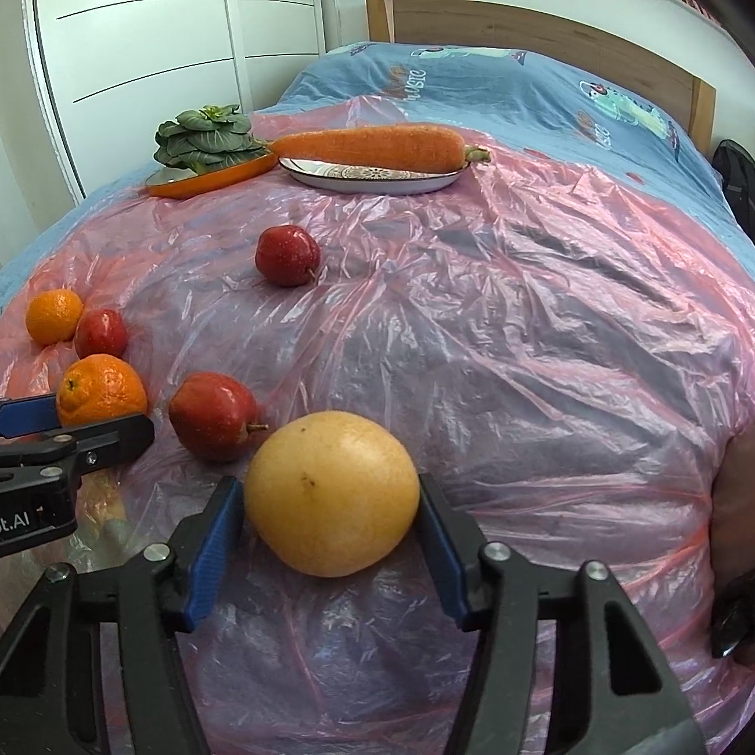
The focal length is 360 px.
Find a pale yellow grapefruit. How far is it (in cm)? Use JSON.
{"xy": [331, 491], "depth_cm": 8.6}
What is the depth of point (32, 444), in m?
0.086
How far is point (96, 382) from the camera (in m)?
0.126
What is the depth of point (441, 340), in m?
0.142
